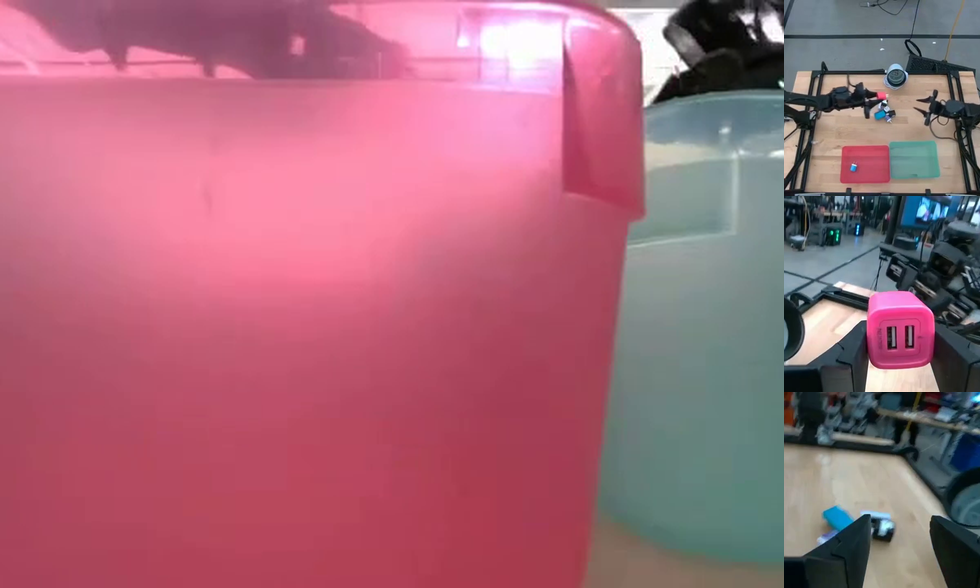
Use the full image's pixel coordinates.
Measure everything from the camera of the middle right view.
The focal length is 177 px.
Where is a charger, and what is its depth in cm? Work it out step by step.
Position in the image: (899, 336)
Opposite edges: (867, 331), (934, 328)
Size in the image = sqrt((934 - 867)^2 + (331 - 328)^2) = 67 px
True size ≈ 3.3 cm
Distance = focal length * true size / size in the image = 177 * 3.3 / 67 = 8.7 cm
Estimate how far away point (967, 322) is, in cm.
67.4
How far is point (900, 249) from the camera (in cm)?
103.7
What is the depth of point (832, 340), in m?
0.471
